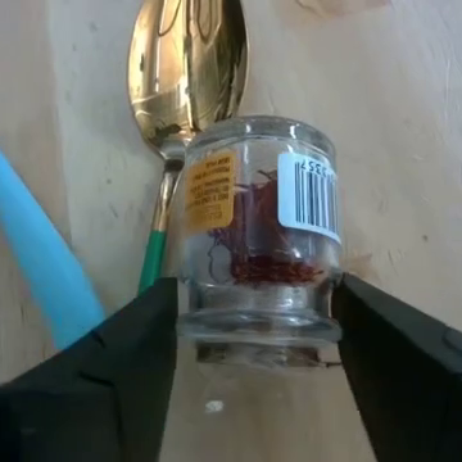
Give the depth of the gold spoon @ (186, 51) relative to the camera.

Around 132 mm.

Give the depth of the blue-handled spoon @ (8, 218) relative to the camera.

Around 134 mm.

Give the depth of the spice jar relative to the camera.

Around 90 mm.

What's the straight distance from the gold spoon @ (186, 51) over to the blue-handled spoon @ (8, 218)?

78 mm

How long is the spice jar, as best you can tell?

Best guess, 57 mm.

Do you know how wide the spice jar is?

Roughly 40 mm.

